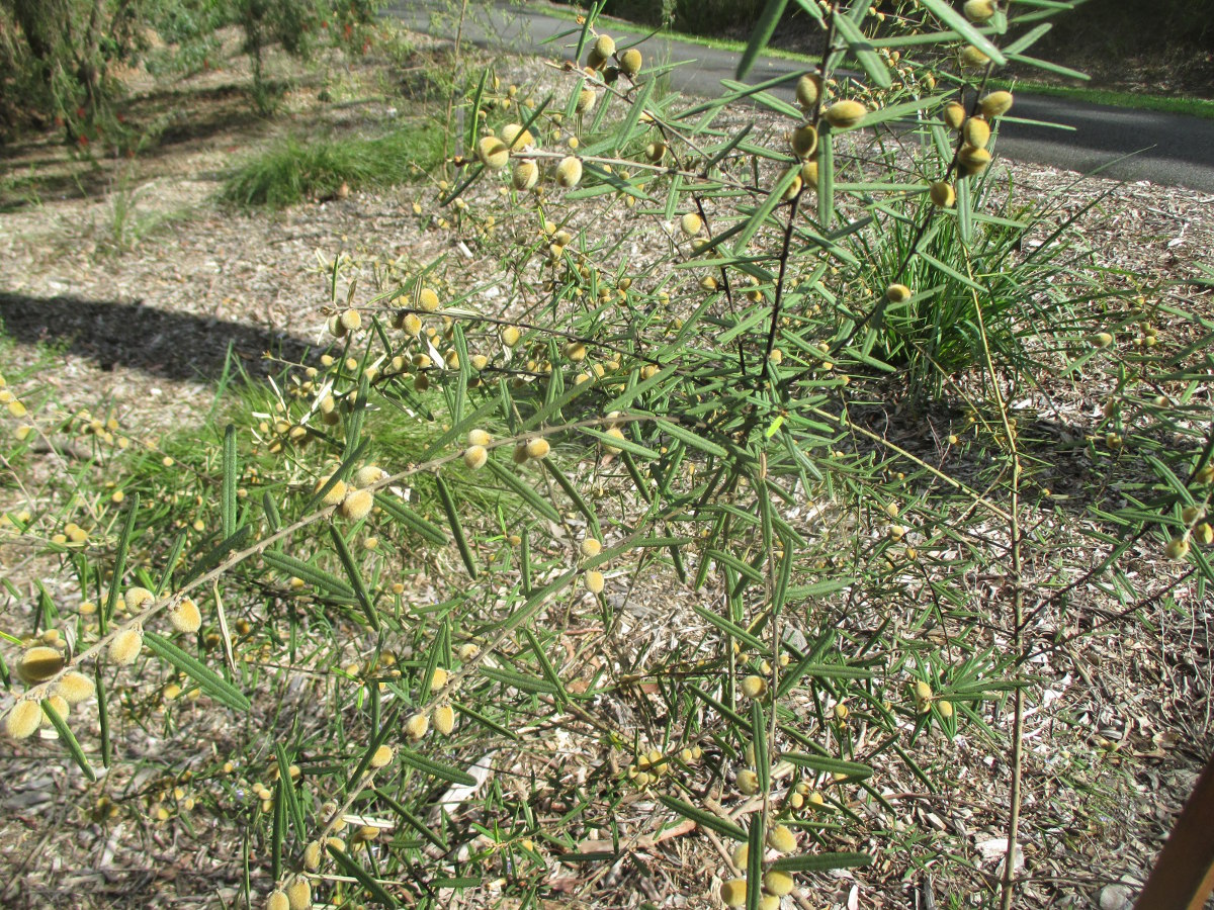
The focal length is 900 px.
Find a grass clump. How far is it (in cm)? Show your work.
Position in the image: (333, 166)
Edge pixels: (221, 190), (439, 147)
Size in the image = sqrt((439 - 221)^2 + (190 - 147)^2) = 222 px
Real size ≈ 80.0 cm
Depth = focal length * real size / size in the image = 900 * 80.0 / 222 = 324.3 cm
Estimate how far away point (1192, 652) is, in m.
1.395
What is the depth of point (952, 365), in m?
1.809
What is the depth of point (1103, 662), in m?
1.404
